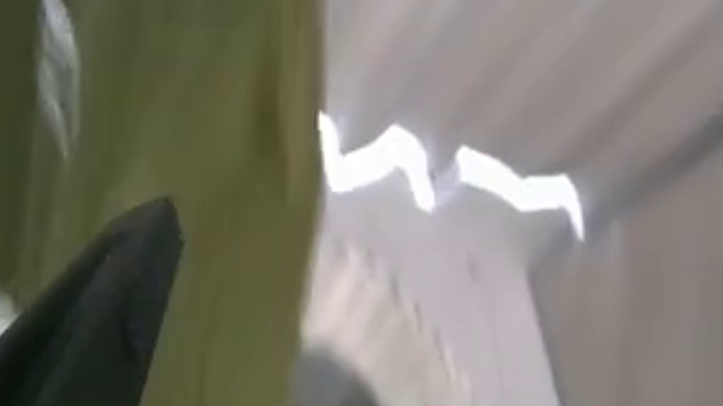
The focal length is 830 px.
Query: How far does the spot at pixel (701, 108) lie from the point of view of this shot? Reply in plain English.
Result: It's about 1.57 m away.
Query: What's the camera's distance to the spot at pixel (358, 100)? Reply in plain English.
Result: 1.55 m, roughly.
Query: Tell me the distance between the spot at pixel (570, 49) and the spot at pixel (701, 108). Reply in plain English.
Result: About 0.33 m, straight-line.
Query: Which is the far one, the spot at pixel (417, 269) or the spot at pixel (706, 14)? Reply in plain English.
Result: I'd go with the spot at pixel (417, 269).
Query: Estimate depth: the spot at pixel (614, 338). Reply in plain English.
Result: The spot at pixel (614, 338) sits about 1.52 m away.
